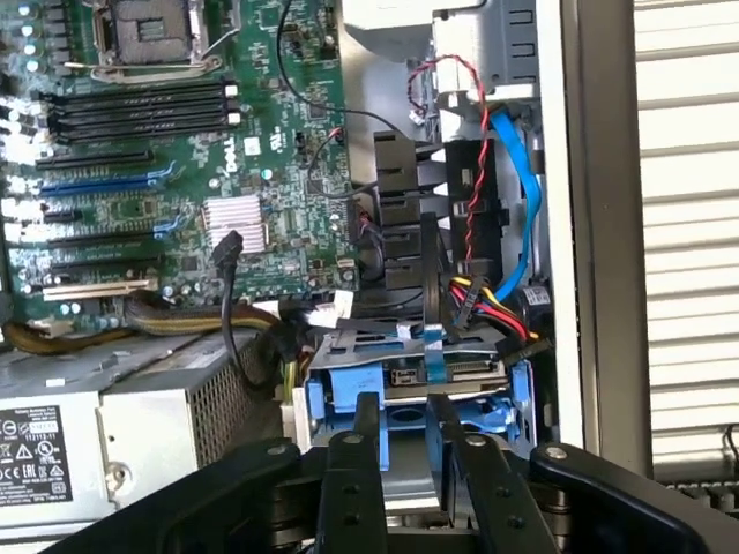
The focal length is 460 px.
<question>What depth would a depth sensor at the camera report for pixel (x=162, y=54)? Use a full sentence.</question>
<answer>Pixel (x=162, y=54) is at a depth of 0.35 meters.</answer>
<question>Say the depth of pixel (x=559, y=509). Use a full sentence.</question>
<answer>The distance between the lens and pixel (x=559, y=509) is 0.10 meters.</answer>
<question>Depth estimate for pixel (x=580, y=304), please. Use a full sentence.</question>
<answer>Along the camera's viewing axis, pixel (x=580, y=304) is 0.22 meters out.</answer>
